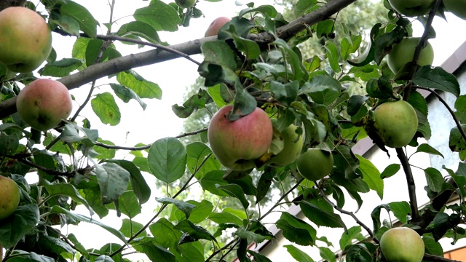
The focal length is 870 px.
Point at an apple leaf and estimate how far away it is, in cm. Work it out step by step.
Location: (321, 215)
Endpoints: (299, 205), (346, 228)
Size in the image = √((346 - 299)² + (228 - 205)²) = 52 px
Physical size ≈ 6.9 cm
Depth = focal length · physical size / size in the image = 870 · 6.9 / 52 = 115.4 cm
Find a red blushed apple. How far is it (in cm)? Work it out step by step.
Location: (239, 137)
Endpoints: (210, 144), (272, 130)
Size in the image = √((272 - 210)² + (144 - 130)²) = 64 px
Physical size ≈ 6.4 cm
Depth = focal length · physical size / size in the image = 870 · 6.4 / 64 = 87.0 cm
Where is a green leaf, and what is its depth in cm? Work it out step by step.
Location: (88, 220)
Endpoints: (52, 207), (125, 238)
Size in the image = √((125 - 52)² + (238 - 207)²) = 79 px
Physical size ≈ 9.8 cm
Depth = focal length · physical size / size in the image = 870 · 9.8 / 79 = 107.9 cm
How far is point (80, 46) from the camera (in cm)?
128.1
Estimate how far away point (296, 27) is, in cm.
105.6
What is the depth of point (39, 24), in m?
0.925
